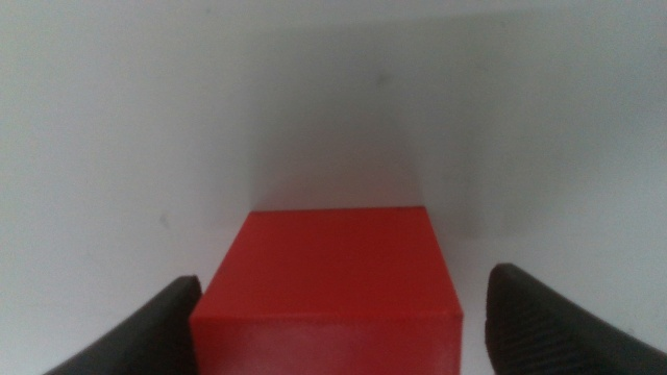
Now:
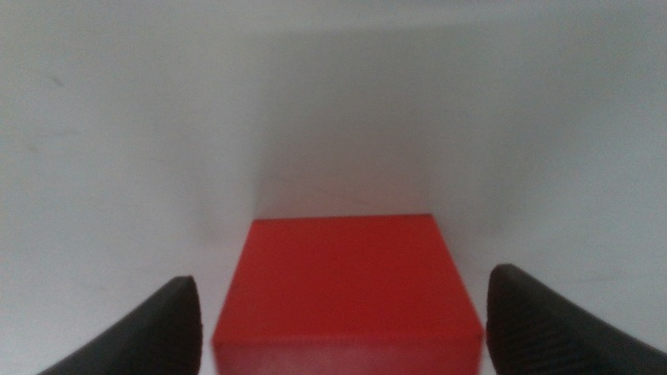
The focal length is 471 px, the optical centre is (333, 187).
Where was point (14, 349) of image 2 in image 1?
out of view
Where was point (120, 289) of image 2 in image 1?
out of view
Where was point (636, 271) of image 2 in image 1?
out of view
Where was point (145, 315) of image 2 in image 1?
on the gripper
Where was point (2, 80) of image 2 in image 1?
out of view
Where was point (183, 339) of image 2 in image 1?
on the gripper
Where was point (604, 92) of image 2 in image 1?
out of view
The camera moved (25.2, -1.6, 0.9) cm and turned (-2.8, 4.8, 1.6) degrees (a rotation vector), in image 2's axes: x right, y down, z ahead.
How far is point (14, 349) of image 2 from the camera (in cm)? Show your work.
In image 1: out of view, so can't triangulate
Depth: about 14.5 cm
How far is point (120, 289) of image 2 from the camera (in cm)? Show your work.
In image 1: out of view, so can't triangulate
Depth: about 14.0 cm
